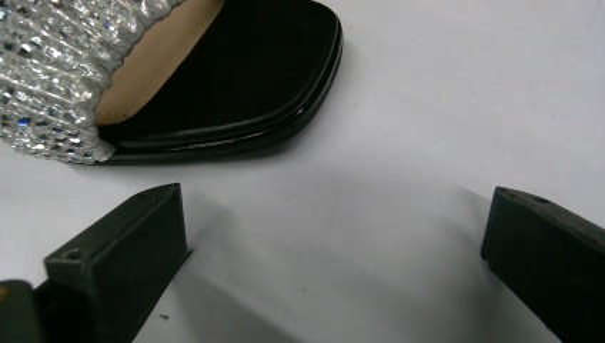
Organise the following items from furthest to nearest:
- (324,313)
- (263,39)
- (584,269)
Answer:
1. (263,39)
2. (324,313)
3. (584,269)

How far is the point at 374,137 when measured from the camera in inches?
4.61

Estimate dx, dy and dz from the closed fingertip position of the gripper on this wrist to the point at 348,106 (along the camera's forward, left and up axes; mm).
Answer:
(11, -10, 32)

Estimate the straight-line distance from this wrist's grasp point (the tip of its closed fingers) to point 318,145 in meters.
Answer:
0.017

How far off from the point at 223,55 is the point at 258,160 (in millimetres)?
40

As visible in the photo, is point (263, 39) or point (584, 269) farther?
point (263, 39)

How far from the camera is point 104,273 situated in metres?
0.052

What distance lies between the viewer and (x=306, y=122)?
0.104m

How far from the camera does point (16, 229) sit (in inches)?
3.87

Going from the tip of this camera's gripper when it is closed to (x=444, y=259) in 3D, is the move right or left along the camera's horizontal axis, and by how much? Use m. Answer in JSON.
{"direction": "right", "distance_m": 0.036}

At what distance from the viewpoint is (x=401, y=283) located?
0.094 m

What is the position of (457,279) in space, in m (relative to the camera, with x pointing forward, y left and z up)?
(0.094, -0.048, -0.033)

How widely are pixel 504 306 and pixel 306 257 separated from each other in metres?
0.060

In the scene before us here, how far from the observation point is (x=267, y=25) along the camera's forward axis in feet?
0.386

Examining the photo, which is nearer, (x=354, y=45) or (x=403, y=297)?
(x=403, y=297)

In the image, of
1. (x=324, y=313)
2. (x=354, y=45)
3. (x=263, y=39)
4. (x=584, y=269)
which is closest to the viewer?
(x=584, y=269)

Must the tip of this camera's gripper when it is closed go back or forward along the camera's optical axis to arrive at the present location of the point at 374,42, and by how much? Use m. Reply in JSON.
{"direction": "forward", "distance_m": 0.028}

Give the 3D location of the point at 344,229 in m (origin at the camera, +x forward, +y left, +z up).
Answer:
(0.101, -0.014, -0.019)

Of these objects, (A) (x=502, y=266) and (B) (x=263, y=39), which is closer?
(A) (x=502, y=266)

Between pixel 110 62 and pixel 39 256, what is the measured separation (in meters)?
0.065

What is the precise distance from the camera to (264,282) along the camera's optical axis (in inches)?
3.71

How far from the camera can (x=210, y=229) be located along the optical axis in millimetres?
101

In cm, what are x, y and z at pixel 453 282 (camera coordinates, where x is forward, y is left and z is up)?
(9.4, -4.6, -3.4)

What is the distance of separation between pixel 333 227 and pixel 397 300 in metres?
0.029

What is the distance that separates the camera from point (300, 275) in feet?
0.312

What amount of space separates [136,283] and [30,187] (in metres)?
0.078
